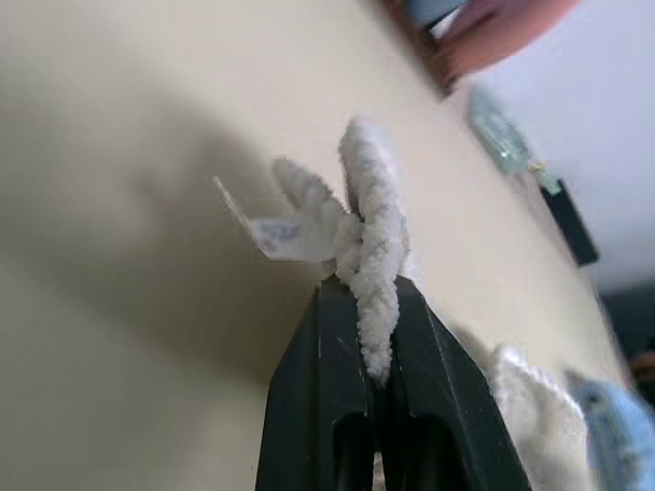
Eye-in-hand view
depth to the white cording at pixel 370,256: 3.1 inches
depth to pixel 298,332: 2.7 inches
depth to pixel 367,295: 2.8 inches
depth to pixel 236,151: 6.6 inches
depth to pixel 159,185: 5.1 inches
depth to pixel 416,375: 2.4 inches
